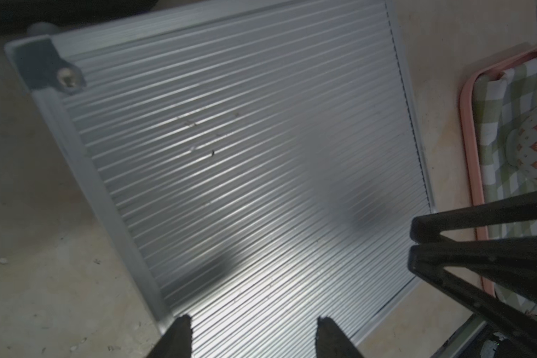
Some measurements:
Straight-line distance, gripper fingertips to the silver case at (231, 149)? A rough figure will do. 0.07m
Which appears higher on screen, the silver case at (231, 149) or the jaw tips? the silver case at (231, 149)
